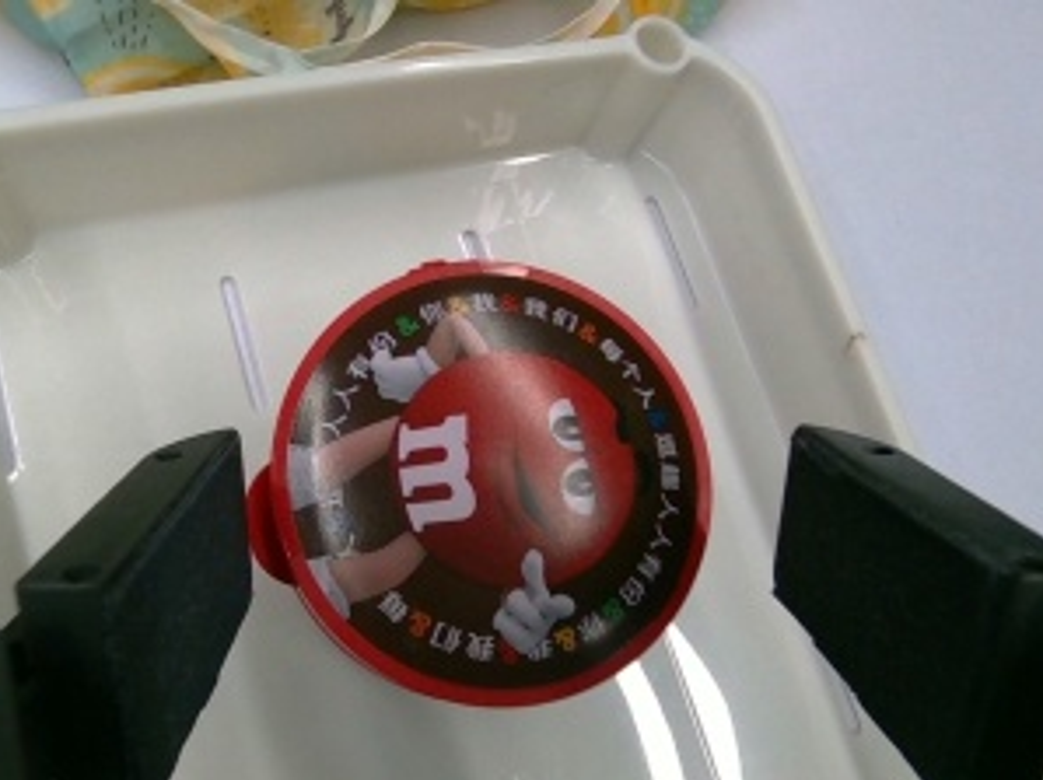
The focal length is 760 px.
<question>Which is the far one, the round red candy tin or the tray? Reply in plain English.</question>
<answer>The more distant is the tray.</answer>
<question>How far apart are the tray at pixel (89, 260) and the round red candy tin at pixel (481, 494) in real space, point to point (inches)? Reply in plain English.</question>
<answer>Looks like 5.0 inches.</answer>
<question>How much is the width of the round red candy tin (inches)? Reply in plain English.</question>
<answer>2.5 inches or so.</answer>
